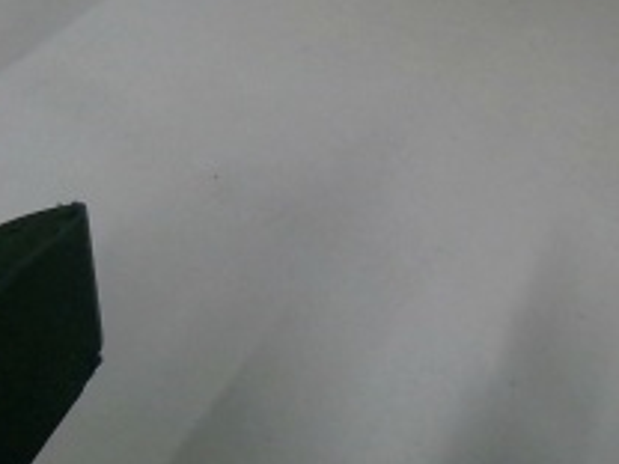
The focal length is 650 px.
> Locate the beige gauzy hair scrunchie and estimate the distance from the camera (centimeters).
No beige gauzy hair scrunchie in view, so I can't say.
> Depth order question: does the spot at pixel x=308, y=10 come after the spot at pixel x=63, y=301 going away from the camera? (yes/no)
yes
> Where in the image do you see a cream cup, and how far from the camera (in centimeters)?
I'd need a view that shows the cream cup, and this one doesn't.
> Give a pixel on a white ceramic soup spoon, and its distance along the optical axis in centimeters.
I don't see a white ceramic soup spoon.
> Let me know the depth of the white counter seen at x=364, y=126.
16.9 cm
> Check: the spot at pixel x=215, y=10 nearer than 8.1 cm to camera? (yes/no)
no
